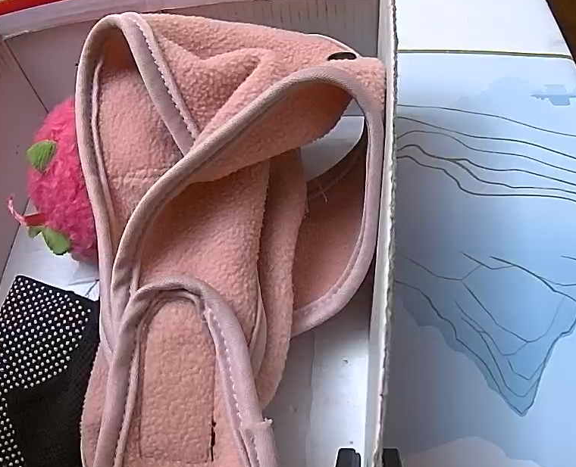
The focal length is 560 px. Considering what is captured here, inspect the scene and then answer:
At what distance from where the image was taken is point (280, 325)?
0.627 ft

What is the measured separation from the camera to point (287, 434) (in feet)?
0.701

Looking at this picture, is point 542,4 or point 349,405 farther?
point 542,4

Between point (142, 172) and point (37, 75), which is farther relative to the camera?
point (37, 75)

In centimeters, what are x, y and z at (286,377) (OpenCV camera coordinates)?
(-0.1, 5.8, 22.6)

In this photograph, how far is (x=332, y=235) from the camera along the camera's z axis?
0.215 metres

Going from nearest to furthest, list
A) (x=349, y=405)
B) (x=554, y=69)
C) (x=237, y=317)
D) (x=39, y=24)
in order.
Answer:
(x=237, y=317) → (x=349, y=405) → (x=39, y=24) → (x=554, y=69)

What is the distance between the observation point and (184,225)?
7.36 inches

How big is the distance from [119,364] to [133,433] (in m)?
0.023

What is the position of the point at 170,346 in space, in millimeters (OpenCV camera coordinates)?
(-38, 34, 174)

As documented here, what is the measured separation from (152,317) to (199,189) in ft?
0.148

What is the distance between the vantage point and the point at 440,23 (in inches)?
13.61

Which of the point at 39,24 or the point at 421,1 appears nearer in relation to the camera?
the point at 39,24

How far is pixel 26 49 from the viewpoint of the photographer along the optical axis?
274 millimetres

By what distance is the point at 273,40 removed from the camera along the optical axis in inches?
8.50

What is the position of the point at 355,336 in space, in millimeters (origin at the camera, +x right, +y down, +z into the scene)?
(28, 42, 231)

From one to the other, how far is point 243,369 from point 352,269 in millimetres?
59

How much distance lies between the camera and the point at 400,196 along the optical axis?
273 mm

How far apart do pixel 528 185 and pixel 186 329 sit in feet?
0.608

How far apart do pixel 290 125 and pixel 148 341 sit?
8.1 cm

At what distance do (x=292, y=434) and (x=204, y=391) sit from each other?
0.191ft

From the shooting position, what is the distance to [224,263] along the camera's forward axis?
18.4cm

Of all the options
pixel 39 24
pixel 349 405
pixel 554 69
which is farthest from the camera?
pixel 554 69
